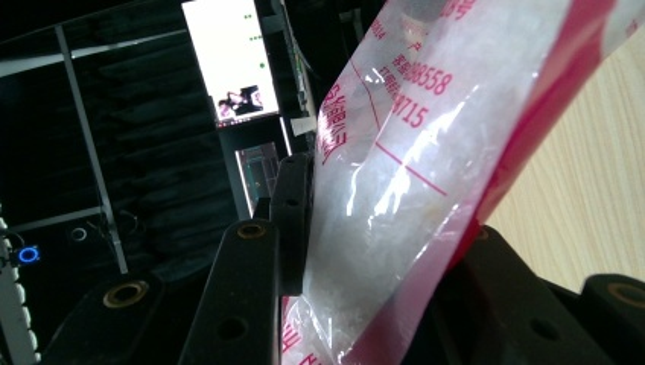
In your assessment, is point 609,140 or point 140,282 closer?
point 140,282

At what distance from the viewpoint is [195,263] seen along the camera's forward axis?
250.7cm

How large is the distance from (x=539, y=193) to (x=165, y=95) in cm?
268.1

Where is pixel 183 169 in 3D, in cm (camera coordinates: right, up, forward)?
(-104.9, 10.0, 248.7)

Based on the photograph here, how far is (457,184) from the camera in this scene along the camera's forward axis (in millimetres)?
62

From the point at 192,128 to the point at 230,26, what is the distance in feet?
3.049

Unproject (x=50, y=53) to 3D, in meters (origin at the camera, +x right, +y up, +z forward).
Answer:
(-2.088, 0.992, 2.521)

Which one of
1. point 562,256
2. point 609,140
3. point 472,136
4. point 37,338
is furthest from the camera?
point 37,338

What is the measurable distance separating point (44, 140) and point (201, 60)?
5.375ft

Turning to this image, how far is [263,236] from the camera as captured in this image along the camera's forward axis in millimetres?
76

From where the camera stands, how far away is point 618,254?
24.9 centimetres

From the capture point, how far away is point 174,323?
0.064 meters

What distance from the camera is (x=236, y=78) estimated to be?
73.02 inches

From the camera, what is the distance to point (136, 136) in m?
2.489

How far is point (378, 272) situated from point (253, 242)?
0.094 ft

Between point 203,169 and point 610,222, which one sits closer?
point 610,222

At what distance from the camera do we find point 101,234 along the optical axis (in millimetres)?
2468

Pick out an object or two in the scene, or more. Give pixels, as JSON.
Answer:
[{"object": "bag", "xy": [396, 175]}]
